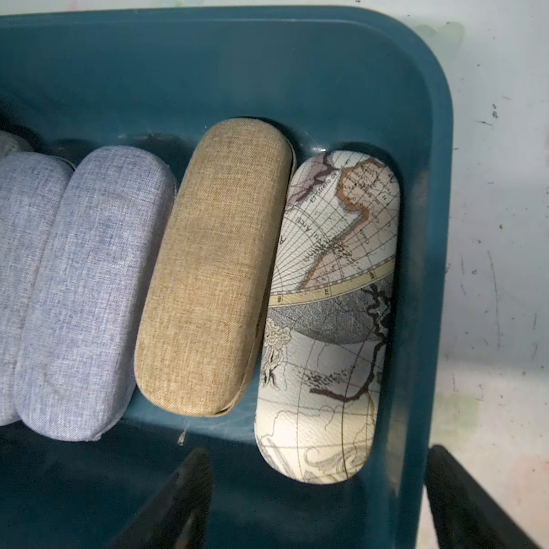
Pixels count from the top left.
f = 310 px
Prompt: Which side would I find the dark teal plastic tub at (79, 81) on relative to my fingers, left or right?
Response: Left.

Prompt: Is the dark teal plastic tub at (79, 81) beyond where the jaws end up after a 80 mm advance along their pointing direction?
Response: Yes.

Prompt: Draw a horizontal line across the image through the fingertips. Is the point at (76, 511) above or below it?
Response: Below.

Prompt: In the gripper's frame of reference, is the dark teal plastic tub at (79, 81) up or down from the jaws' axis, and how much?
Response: Up 105 mm.

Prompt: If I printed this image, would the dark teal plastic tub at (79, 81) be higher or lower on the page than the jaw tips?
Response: Higher.

